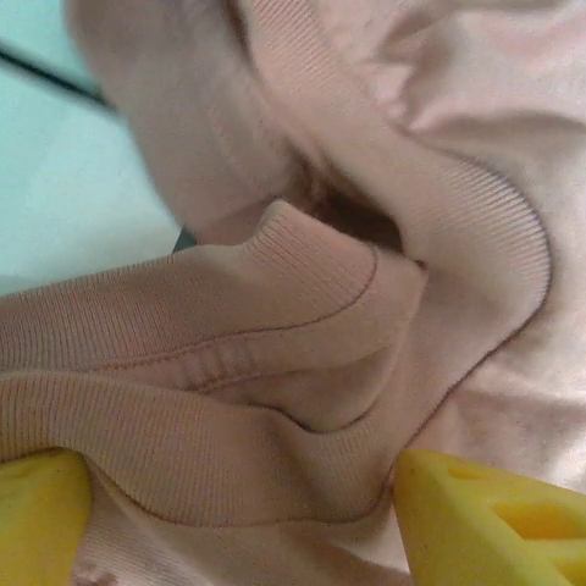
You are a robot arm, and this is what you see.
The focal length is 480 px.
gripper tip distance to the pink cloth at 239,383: 1.8 cm
